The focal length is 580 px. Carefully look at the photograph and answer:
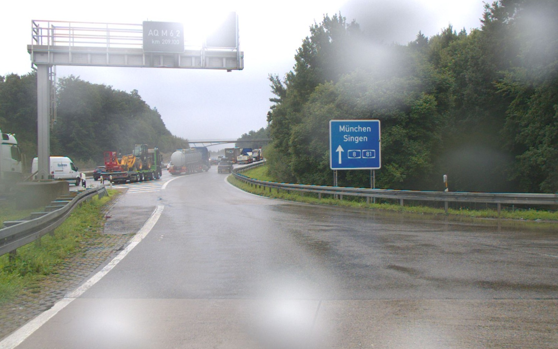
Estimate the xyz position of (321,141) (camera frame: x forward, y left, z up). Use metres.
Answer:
(34.21, -2.51, 1.84)

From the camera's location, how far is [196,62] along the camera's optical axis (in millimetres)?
25568

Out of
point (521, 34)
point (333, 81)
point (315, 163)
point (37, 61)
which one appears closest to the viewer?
point (37, 61)

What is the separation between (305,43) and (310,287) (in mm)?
37951

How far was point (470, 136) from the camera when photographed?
130ft

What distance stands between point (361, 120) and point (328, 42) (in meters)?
11.3

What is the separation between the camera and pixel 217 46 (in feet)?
83.1

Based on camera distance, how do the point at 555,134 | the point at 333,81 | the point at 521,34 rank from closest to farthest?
1. the point at 555,134
2. the point at 521,34
3. the point at 333,81

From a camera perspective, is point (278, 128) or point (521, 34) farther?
point (278, 128)

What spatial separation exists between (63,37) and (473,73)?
30487mm

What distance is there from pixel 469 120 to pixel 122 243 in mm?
35954

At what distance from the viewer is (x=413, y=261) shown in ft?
31.3

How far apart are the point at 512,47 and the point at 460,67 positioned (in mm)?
7383

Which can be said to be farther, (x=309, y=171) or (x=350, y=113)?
(x=309, y=171)

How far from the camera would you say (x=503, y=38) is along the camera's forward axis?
133ft

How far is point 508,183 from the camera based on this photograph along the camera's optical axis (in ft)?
125

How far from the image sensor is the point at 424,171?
105 ft

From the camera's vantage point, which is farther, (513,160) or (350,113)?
(513,160)

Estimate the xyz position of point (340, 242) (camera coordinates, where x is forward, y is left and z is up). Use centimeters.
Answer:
(1222, -130, -135)

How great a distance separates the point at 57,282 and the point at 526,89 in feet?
110

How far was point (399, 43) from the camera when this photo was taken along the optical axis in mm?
33187

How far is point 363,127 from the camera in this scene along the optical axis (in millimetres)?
28155

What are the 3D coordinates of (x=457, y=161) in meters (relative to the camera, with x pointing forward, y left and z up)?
(42.70, -13.15, 0.93)
